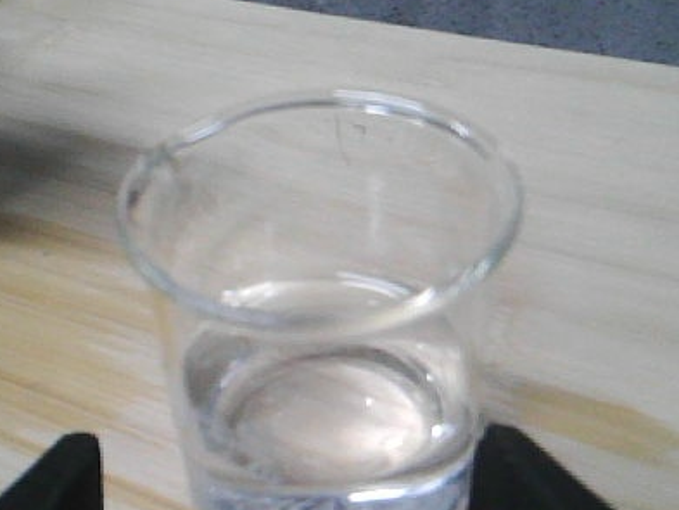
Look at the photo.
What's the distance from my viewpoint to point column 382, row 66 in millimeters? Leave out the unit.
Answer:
255
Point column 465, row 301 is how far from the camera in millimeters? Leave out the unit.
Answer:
151
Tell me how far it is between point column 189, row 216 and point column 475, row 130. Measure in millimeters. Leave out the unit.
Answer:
112
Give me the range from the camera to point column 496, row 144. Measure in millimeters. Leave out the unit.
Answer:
218
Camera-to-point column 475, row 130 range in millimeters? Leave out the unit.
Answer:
224
